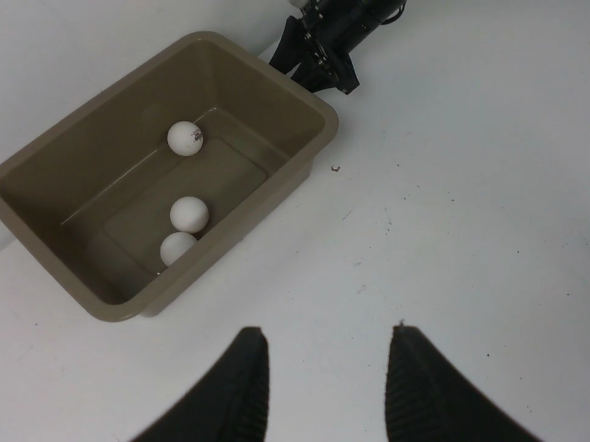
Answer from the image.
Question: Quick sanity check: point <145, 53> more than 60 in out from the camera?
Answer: nope

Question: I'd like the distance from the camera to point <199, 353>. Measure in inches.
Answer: approximately 21.0 in

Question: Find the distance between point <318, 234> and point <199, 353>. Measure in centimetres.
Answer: approximately 17.4 cm

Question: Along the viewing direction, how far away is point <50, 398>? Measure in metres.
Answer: approximately 0.521 m

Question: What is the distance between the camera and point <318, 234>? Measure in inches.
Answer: approximately 23.5 in

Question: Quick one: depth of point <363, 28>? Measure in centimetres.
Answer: approximately 59.3 cm

